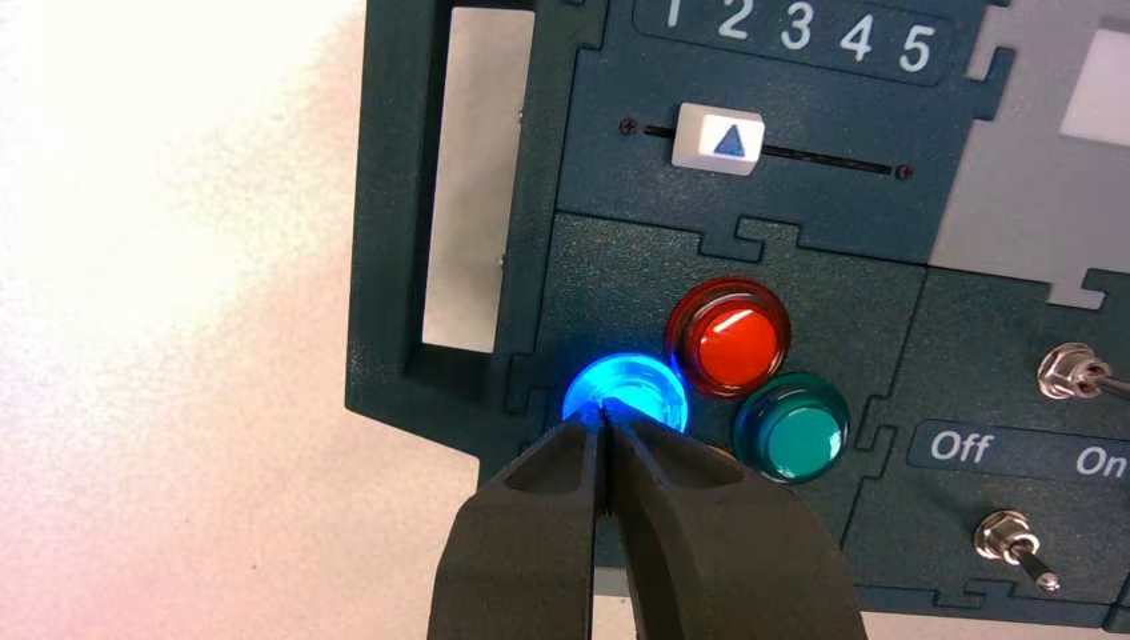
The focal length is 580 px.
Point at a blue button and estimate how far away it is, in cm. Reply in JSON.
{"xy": [629, 386], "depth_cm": 14.3}
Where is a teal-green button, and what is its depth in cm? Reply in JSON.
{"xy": [792, 428], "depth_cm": 15.2}
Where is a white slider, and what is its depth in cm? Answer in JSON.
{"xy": [720, 139], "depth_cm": 12.6}
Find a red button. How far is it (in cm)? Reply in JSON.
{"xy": [726, 336], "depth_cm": 14.4}
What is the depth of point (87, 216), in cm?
21.5
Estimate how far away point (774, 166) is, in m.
0.141
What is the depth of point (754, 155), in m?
0.128
